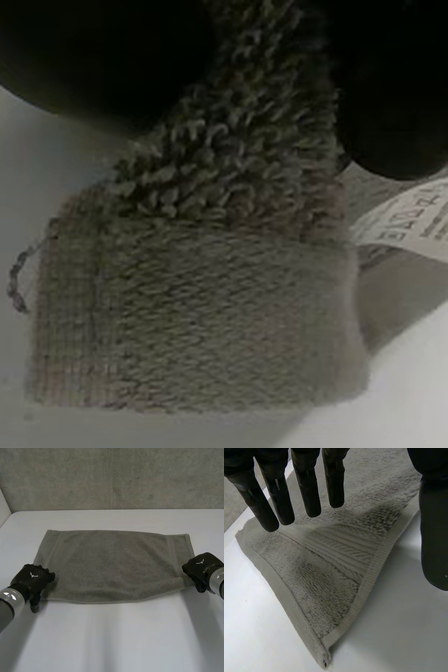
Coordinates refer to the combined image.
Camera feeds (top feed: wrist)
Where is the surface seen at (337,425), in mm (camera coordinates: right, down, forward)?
(26, 47, 195)

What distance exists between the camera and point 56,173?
18.6cm

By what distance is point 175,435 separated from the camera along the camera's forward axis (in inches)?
6.81

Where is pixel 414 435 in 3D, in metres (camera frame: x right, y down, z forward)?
(0.047, 0.052, 0.205)

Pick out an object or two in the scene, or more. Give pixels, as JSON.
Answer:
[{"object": "small white label", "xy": [440, 211]}]

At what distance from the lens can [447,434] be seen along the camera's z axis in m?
0.211

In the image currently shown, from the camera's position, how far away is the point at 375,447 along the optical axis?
0.198 metres

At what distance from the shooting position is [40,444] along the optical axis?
159 mm

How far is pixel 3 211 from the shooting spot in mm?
176

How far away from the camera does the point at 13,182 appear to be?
7.10 inches

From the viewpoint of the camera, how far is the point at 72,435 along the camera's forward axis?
0.532ft
